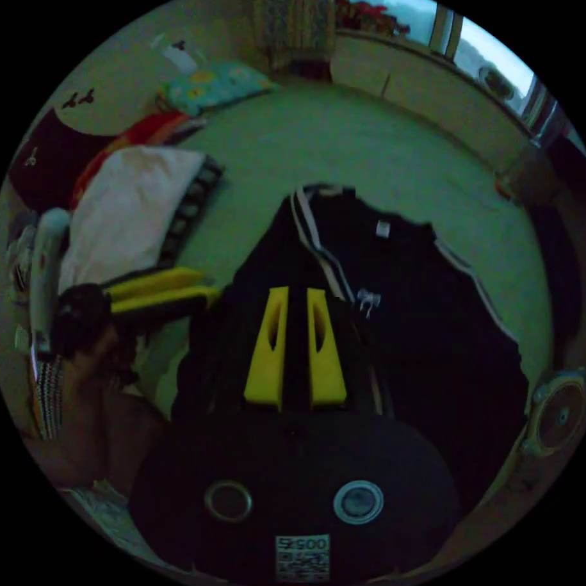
- Tell me how far into the scene the surface at <170, 221> sits, measured from the camera. Reply in plain English.
- Maybe 0.299 metres.
- For this image, is the surface at <366, 230> less than 0.7 metres away from the camera? Write 1 for yes and 0 for no.
- 1
- How far away from the viewer does the surface at <364, 211> sit? Reply in plain English.
- Approximately 0.347 metres.
- depth from camera for the surface at <315, 204>
Reply in plain English.
- About 0.343 metres.
- Estimate the camera's range to the surface at <404, 276>. Reply in plain English.
- About 0.309 metres from the camera.
- Checking: how far is the surface at <155, 180> from the surface at <269, 250>? Reply in plain English.
- It comes to 0.298 metres.
- Report the depth value at the surface at <269, 250>. Reply in plain English.
- Roughly 0.315 metres.
- What depth does the camera see the surface at <155, 180> at? Reply in plain English.
- That's 0.274 metres.
